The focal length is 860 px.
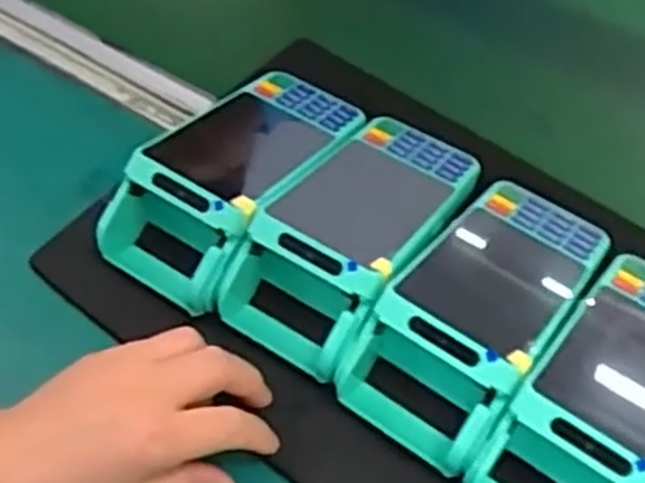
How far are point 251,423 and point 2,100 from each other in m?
0.323

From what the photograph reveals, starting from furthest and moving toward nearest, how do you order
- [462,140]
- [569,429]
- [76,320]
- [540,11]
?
[540,11] > [462,140] > [76,320] > [569,429]

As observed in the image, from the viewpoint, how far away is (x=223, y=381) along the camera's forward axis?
1.318ft

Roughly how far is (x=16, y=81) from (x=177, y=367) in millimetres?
294

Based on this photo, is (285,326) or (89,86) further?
(89,86)

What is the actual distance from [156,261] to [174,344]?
88mm

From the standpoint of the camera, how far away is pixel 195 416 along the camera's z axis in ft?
1.285

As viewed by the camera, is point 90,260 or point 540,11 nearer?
point 90,260

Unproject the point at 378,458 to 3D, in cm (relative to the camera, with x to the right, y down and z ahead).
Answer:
(2.7, 10.7, 42.8)

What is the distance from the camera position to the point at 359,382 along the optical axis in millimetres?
447

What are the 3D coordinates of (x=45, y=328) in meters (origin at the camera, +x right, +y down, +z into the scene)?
(-0.157, 0.050, 0.489)

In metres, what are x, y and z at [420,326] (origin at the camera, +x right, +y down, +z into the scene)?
(0.046, 0.040, 0.405)

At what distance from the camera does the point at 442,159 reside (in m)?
0.515

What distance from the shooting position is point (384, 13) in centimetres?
69.1

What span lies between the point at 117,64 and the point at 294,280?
0.727 ft

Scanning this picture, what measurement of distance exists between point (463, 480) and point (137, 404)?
15.3cm

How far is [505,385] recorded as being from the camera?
393 mm

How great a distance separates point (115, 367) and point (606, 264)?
264 mm

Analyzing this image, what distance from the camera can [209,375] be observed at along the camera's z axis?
397mm

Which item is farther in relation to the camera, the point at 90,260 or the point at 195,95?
the point at 195,95

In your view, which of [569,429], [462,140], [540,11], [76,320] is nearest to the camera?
[569,429]

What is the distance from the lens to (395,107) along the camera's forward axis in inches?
21.09

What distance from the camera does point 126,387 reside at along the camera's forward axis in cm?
39.4
